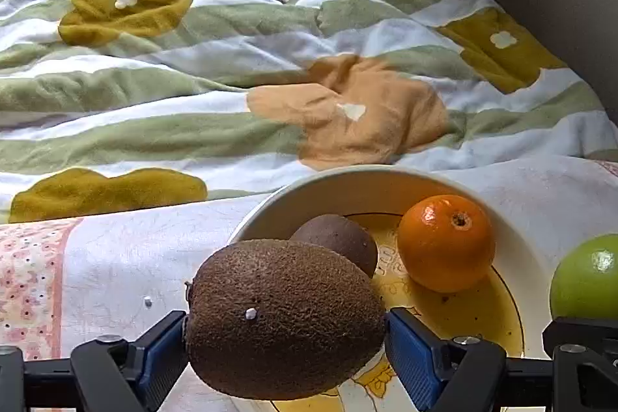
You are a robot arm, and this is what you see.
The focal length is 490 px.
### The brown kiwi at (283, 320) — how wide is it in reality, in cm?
Best guess: 5.4 cm.

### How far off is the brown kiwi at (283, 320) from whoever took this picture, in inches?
That's 4.7 in.

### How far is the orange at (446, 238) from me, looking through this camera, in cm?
Roughly 24.9 cm.

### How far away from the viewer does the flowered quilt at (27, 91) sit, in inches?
The depth is 25.3 in.

